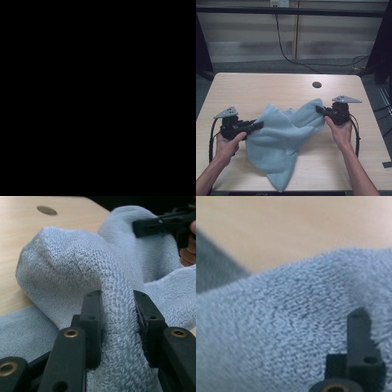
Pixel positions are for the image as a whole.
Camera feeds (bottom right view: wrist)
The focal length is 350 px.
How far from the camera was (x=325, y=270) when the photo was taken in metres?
0.123

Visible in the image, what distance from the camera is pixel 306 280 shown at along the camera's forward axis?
12.3cm

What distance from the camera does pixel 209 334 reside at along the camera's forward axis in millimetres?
119

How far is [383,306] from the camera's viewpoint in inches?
3.61

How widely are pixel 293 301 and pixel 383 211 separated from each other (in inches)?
8.82

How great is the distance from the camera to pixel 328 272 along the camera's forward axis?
12.2cm

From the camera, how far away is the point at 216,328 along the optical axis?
0.120 meters

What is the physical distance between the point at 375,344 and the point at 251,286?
59mm

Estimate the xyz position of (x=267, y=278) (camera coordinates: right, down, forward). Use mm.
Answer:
(-9, -5, 129)

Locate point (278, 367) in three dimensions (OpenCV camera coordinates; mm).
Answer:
(-4, 22, 107)

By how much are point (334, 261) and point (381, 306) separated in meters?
0.036

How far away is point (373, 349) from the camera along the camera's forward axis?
0.081 meters

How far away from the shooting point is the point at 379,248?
27.7 cm

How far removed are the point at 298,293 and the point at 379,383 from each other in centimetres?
5.3

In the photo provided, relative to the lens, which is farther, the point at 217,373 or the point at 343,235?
the point at 343,235

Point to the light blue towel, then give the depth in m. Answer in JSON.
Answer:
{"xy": [256, 355], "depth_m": 0.111}
